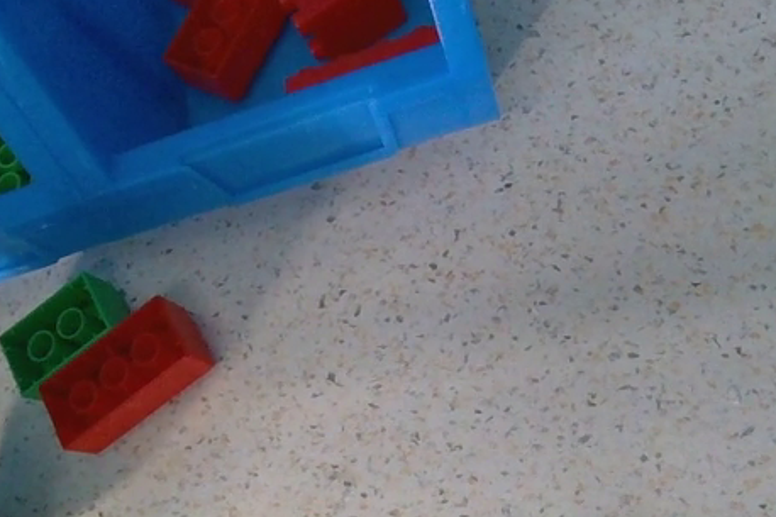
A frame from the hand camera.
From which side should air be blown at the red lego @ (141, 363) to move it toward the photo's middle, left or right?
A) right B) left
B
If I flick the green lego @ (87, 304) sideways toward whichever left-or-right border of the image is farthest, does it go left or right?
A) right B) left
A
